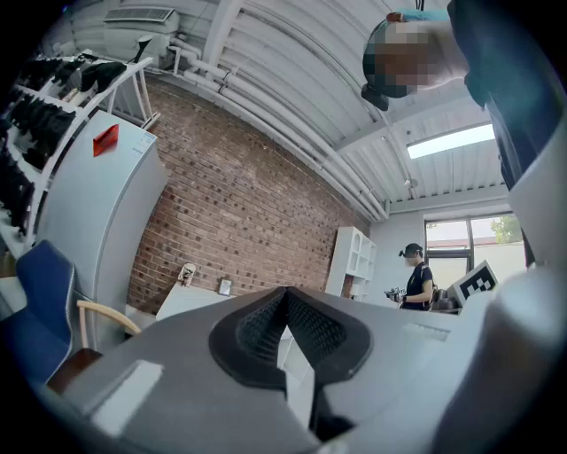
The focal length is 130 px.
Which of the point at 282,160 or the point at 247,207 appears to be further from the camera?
the point at 282,160

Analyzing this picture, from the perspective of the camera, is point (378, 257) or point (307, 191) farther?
point (378, 257)

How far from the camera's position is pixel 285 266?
56.86 inches

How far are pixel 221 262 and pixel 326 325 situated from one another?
1.205 metres

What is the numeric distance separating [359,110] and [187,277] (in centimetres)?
229.9

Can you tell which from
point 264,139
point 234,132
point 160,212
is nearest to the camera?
point 160,212

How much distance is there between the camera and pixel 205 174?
1043mm

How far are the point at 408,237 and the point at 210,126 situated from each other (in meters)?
3.372

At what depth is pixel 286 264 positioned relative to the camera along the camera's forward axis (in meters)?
1.449

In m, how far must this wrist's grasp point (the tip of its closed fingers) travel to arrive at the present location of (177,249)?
1.180

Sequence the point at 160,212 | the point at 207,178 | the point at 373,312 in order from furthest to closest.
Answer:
the point at 207,178 → the point at 160,212 → the point at 373,312

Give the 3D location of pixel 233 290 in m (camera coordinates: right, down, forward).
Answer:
(-0.474, 0.601, 1.117)

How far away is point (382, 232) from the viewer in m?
2.375

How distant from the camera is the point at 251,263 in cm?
123.5

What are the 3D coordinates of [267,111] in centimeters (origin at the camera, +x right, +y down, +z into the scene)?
(-18.1, -121.4, 116.8)

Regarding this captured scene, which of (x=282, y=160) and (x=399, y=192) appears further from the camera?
(x=399, y=192)

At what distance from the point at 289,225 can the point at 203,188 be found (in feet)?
3.103

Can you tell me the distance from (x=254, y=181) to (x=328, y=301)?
1363mm

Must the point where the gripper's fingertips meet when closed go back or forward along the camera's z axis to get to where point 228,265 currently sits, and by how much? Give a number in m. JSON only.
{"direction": "forward", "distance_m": 1.006}

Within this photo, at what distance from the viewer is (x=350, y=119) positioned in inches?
48.70

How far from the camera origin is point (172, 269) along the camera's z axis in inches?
33.82

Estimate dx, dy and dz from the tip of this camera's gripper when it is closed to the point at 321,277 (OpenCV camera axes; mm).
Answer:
(489, 662, 1632)

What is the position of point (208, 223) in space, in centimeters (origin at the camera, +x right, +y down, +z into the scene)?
(-64.9, -1.9, 105.0)

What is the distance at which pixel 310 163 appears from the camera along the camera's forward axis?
1.716m

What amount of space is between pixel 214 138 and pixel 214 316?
1507 millimetres

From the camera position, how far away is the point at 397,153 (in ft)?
4.591

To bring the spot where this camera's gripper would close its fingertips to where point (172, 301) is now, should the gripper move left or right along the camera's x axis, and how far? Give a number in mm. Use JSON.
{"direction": "left", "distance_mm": 655}
